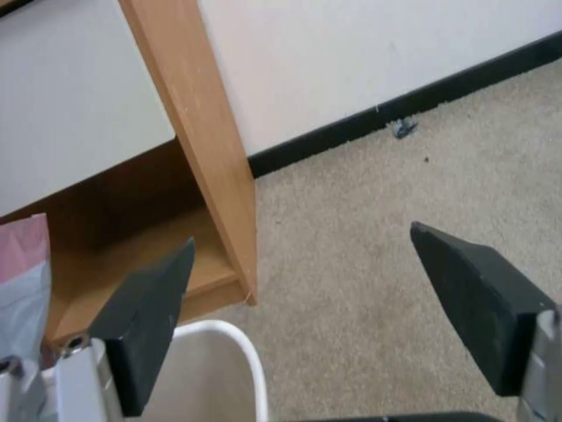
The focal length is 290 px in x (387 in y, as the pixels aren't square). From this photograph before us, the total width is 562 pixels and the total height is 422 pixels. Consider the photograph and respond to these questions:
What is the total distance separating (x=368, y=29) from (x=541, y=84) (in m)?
0.444

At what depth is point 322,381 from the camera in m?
0.410

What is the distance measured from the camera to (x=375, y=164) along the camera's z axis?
684mm

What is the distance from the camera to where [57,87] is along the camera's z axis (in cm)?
34.2

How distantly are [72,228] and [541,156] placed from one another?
1023mm

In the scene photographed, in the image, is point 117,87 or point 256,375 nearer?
point 256,375

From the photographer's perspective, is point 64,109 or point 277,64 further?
point 277,64

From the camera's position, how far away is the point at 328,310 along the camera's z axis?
0.475m

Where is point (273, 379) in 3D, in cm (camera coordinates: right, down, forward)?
(-1.3, 19.2, 43.2)

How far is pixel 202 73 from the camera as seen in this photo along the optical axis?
1.813ft

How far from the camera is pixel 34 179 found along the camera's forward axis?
0.390 m

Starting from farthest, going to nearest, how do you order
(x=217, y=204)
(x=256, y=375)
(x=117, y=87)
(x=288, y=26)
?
(x=288, y=26) > (x=217, y=204) > (x=117, y=87) > (x=256, y=375)

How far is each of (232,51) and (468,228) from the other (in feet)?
1.941

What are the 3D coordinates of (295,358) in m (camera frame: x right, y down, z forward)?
(0.022, 0.172, 0.442)

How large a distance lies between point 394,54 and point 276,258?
0.533 metres

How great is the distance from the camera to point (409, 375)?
0.387 meters

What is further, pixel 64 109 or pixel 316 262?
pixel 316 262

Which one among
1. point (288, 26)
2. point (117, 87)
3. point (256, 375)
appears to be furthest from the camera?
point (288, 26)

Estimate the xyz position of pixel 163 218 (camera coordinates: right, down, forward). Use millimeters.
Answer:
(-278, 11, 662)

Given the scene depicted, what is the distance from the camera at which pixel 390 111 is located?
800mm

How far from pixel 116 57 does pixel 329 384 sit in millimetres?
427

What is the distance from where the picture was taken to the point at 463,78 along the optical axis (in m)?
0.775

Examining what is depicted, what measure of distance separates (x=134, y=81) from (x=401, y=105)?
2.271 ft
